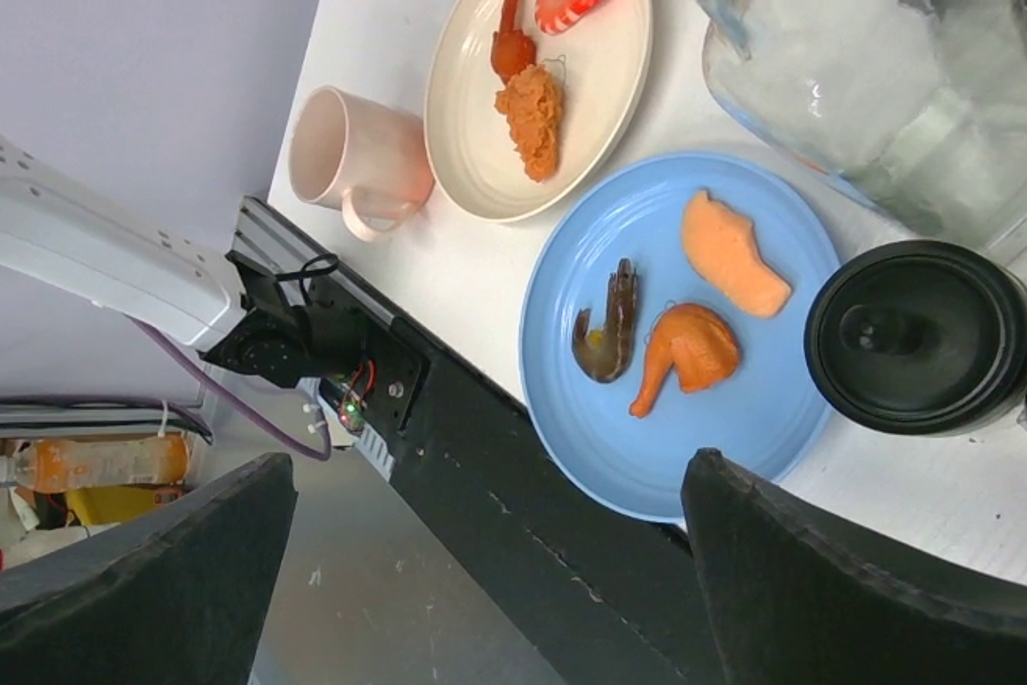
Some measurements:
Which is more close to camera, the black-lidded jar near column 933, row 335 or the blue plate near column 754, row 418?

black-lidded jar

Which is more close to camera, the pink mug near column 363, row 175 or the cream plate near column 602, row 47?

cream plate

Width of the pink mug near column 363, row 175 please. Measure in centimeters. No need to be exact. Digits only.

12

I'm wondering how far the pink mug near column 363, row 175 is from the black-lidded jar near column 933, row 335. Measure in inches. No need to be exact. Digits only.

16

